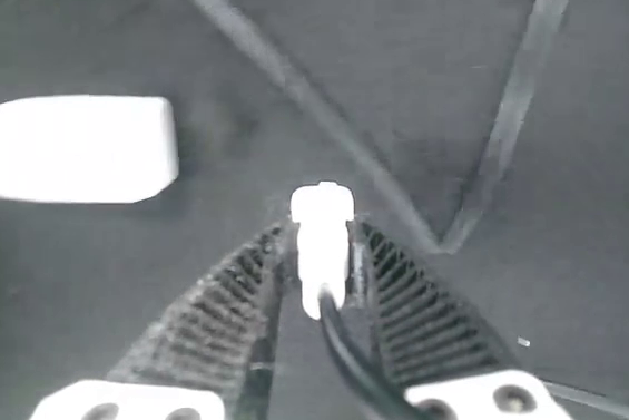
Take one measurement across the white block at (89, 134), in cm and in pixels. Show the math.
Physical size ~ 3.5 cm
Edge pixels: (89, 95), (89, 203)
Apparent size = 203 - 95 = 108 px
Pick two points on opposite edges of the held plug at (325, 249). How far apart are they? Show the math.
Physical size ~ 1.2 cm
Edge pixels: (299, 252), (349, 248)
Apparent size = sqrt((349 - 299)**2 + (252 - 248)**2) = 50 px
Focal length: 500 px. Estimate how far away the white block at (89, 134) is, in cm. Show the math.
Distance from the camera = focal length * physical size / apparent size = 500 * 3.5 / 108 = 16.2 cm
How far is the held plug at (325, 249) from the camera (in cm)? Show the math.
Distance from the camera = focal length * physical size / apparent size = 500 * 1.2 / 50 = 12.0 cm
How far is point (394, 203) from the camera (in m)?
0.177
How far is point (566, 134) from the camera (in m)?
0.174
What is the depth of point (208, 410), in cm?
7.4
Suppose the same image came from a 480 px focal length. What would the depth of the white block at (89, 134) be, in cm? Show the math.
Distance from the camera = focal length * physical size / apparent size = 480 * 3.5 / 108 = 15.6 cm
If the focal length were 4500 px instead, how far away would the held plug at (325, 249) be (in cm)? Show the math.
Distance from the camera = focal length * physical size / apparent size = 4500 * 1.2 / 50 = 108.0 cm
